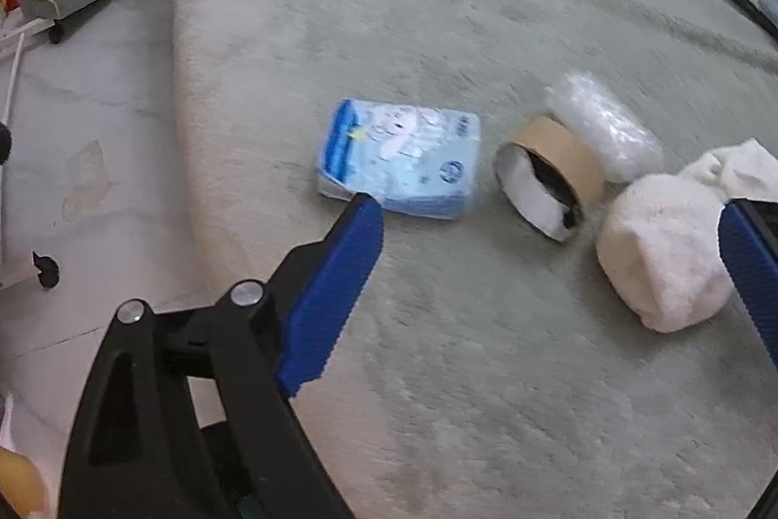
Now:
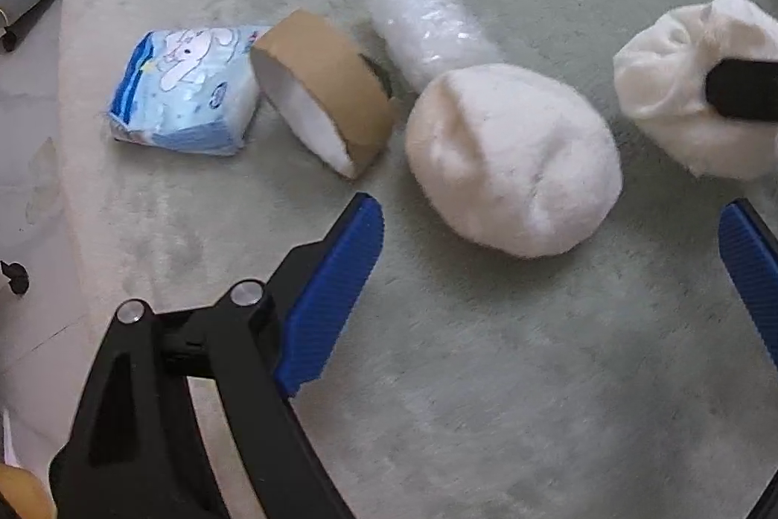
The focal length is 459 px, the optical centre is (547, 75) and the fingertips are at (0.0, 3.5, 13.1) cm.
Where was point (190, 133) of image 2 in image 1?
[426, 201]
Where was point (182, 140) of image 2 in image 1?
[415, 205]
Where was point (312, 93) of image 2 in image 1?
[562, 183]
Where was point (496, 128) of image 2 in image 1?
[681, 220]
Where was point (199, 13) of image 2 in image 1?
[381, 85]
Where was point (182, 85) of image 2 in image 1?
[401, 156]
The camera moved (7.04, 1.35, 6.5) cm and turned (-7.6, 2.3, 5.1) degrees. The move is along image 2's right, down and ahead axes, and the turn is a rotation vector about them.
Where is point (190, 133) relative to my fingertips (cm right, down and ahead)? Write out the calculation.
Same point in image 1: (426, 201)
Lens distortion: too large to triangulate
Depth ≈ 12.5 cm
Right of the camera ≈ -12.7 cm
Down from the camera ≈ 2.1 cm
From the fingertips = (right, down, depth) − fingertips = (-12.7, 2.1, 12.5) − (0.0, 3.5, 13.1) = (-12.7, -1.4, -0.6) cm
Between the fingers? no
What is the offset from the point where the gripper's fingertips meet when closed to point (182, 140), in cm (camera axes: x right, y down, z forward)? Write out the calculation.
Same point in image 1: (415, 205)
Lens distortion: too large to triangulate
Depth ≈ 12.5 cm
Right of the camera ≈ -13.2 cm
Down from the camera ≈ 2.3 cm
From the fingertips = (right, down, depth) − fingertips = (-13.2, 2.3, 12.5) − (0.0, 3.5, 13.1) = (-13.2, -1.2, -0.6) cm
Between the fingers? no
